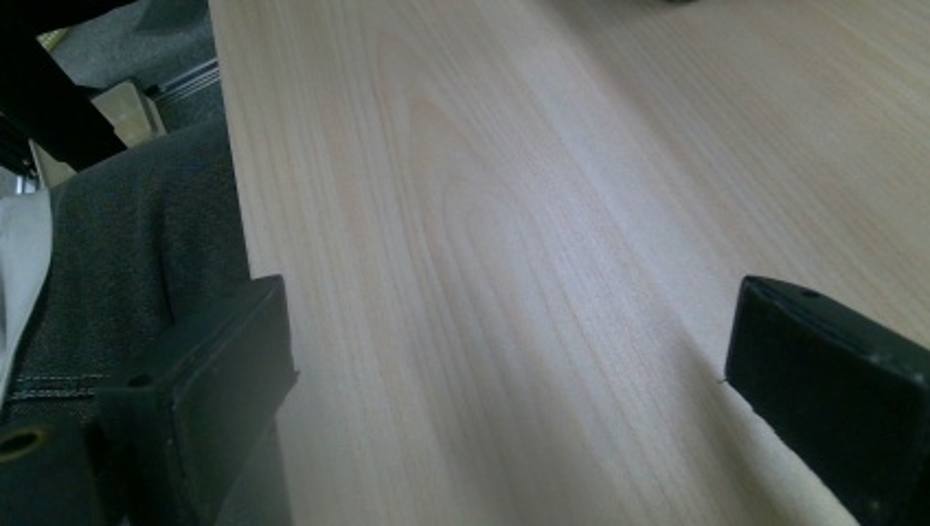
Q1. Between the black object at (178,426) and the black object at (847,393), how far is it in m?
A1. 0.096 m

